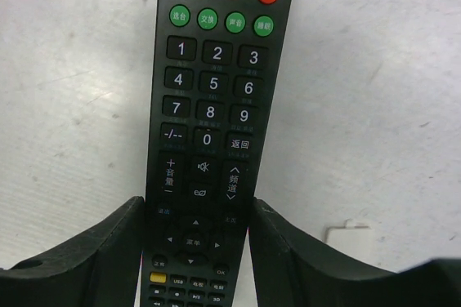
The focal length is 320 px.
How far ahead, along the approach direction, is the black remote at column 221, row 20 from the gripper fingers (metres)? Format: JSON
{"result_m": 0.030}
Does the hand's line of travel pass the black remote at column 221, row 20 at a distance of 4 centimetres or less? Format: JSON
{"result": false}
